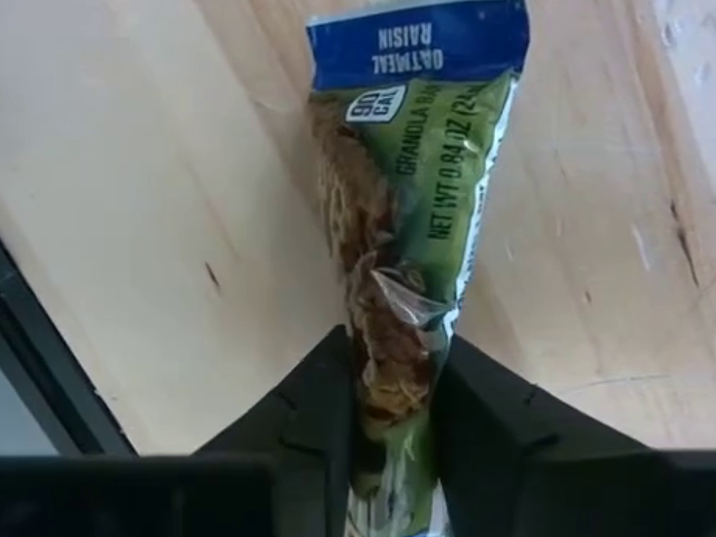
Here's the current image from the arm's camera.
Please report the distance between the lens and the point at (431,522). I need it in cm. 8.9
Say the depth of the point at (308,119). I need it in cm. 9.4
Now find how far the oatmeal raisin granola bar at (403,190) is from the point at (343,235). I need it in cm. 1.2
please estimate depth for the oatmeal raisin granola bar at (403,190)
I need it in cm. 7.8
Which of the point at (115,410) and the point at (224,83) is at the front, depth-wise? point at (224,83)
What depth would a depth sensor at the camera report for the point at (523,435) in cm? 6.4
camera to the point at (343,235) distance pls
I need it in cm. 8.2
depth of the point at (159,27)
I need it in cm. 9.3
